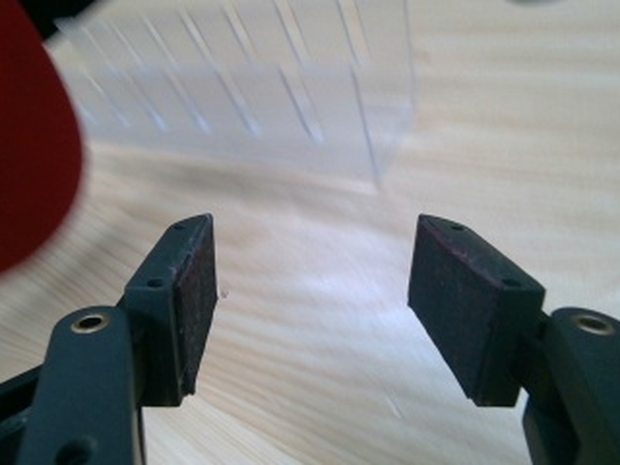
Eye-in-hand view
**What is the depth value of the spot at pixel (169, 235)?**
The depth is 3.6 in.

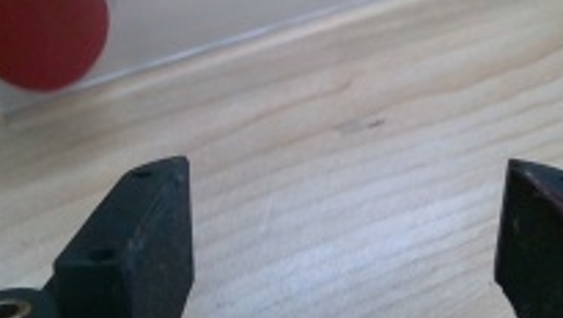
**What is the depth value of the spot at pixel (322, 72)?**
The depth is 11.0 in.

